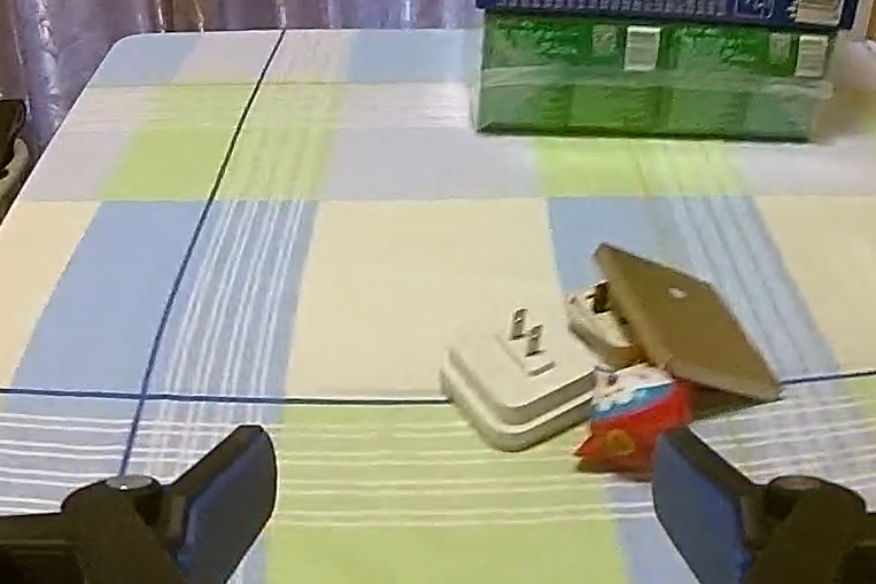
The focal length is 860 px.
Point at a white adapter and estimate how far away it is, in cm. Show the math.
Pixel: (522, 383)
Edges: (464, 414), (582, 346)
Span in the image = sqrt((582 - 464)^2 + (414 - 346)^2) = 136 px
True span ≈ 6.4 cm
Depth = focal length * true span / span in the image = 860 * 6.4 / 136 = 40.5 cm
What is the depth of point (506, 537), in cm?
34.5
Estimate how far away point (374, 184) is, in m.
0.561
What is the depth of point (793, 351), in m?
0.446
